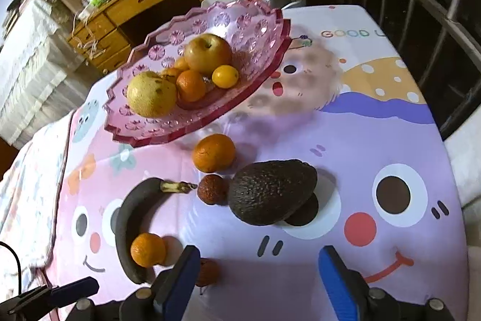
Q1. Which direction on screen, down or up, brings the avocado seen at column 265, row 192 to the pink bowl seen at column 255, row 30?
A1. up

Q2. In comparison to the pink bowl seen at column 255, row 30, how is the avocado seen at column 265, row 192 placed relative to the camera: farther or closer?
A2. closer

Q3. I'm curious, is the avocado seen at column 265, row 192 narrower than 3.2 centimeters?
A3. nope

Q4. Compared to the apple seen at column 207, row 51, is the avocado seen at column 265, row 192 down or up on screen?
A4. down

